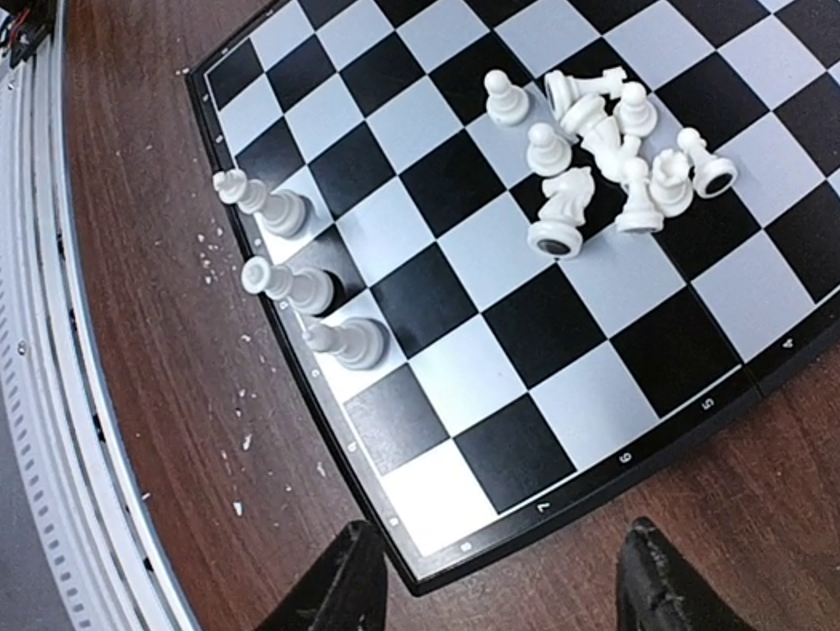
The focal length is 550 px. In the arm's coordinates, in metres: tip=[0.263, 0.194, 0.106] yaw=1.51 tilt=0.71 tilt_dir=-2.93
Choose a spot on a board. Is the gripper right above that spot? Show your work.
Board: at (536, 383)
Spot straight below the gripper: (555, 482)
Error right in the image: about -0.005 m
Error up in the image: about 0.033 m
Image right, in the arm's axes = (cos(yaw), sin(yaw)) = (cos(1.51), sin(1.51)) = (0.061, 0.998)
Image up, in the arm's axes = (-sin(yaw), cos(yaw)) = (-0.998, 0.061)
Move = error right * image right + error up * image up = -0.005 * (0.061, 0.998) + 0.033 * (-0.998, 0.061) = (-0.033, -0.003) m
Goal = tip + move = (0.263, 0.194) + (-0.033, -0.003) = (0.230, 0.191) m
Length of the move = sqrt((-0.033)^2 + (-0.003)^2) = 0.033 m
Lined up (within 0.02 m)? 0.033 >= 0.02, so no
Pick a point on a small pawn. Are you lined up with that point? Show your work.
Small pawn: at (714, 170)
Spot straight below the gripper: (555, 482)
Error right in the image: about 0.058 m
Error up in the image: about 0.096 m
Image right, in the arm's axes = (cos(yaw), sin(yaw)) = (cos(1.51), sin(1.51)) = (0.061, 0.998)
Image up, in the arm's axes = (-sin(yaw), cos(yaw)) = (-0.998, 0.061)
Move = error right * image right + error up * image up = 0.058 * (0.061, 0.998) + 0.096 * (-0.998, 0.061) = (-0.092, 0.064) m
Goal = tip + move = (0.263, 0.194) + (-0.092, 0.064) = (0.171, 0.258) m
Length of the move = sqrt((-0.092)^2 + 0.064^2) = 0.112 m
Lined up (within 0.02 m)? 0.112 >= 0.02, so no
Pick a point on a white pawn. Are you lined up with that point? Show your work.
White pawn: at (309, 290)
Spot straight below the gripper: (555, 482)
Error right in the image: about -0.087 m
Error up in the image: about 0.068 m
Image right, in the arm's axes = (cos(yaw), sin(yaw)) = (cos(1.51), sin(1.51)) = (0.061, 0.998)
Image up, in the arm's axes = (-sin(yaw), cos(yaw)) = (-0.998, 0.061)
Move = error right * image right + error up * image up = -0.087 * (0.061, 0.998) + 0.068 * (-0.998, 0.061) = (-0.073, -0.083) m
Goal = tip + move = (0.263, 0.194) + (-0.073, -0.083) = (0.190, 0.111) m
Length of the move = sqrt((-0.073)^2 + (-0.083)^2) = 0.111 m
Lined up (within 0.02 m)? 0.111 >= 0.02, so no
